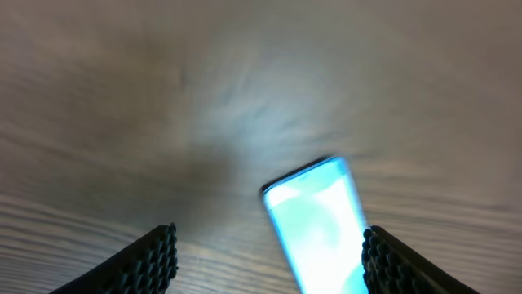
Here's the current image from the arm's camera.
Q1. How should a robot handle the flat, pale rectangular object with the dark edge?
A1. Hold it gently by its sides and avoid squeezing too hard, in case it is fragile.

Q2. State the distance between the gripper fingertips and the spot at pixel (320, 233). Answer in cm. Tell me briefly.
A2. 14.5 centimeters in a straight line.

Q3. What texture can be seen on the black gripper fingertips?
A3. They have a ridged, bumpy texture.

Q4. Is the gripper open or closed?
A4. The gripper is open, with its two fingers spread apart.

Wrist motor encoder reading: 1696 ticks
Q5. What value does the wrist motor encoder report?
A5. The wrist motor encoder reports 1696 ticks.

